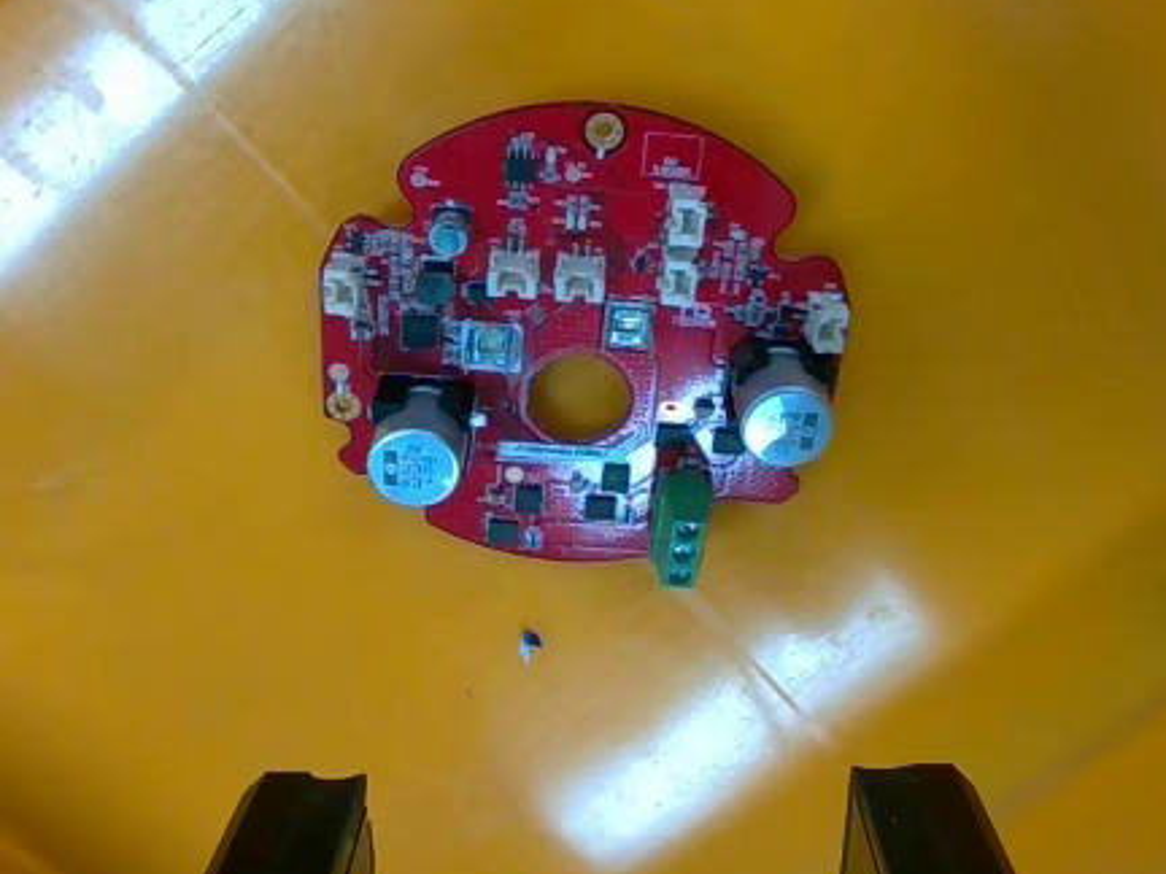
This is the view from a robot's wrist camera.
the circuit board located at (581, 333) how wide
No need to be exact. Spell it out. eighty-seven millimetres
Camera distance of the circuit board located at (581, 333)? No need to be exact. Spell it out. one hundred eighty-four millimetres
